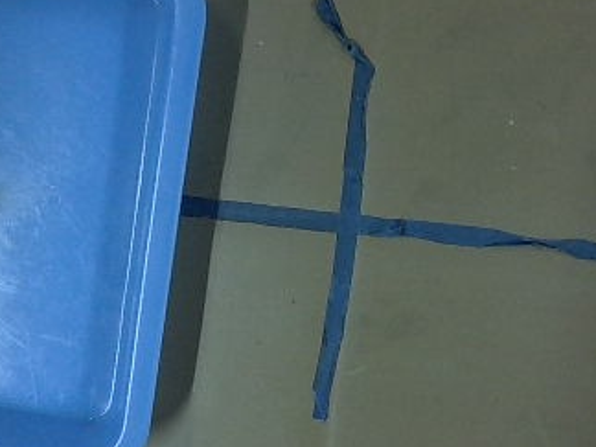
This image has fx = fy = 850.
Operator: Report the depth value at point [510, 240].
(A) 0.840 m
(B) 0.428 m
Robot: B
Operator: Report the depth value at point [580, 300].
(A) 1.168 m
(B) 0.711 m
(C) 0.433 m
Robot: C
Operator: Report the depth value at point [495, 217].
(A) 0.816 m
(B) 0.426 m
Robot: B
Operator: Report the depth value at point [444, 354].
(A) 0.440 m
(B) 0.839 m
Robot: A
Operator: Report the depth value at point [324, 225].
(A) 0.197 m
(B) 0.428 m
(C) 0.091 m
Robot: B
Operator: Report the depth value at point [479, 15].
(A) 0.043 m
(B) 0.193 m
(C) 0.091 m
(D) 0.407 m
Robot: D
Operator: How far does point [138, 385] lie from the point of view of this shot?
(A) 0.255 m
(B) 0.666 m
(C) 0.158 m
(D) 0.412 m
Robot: D
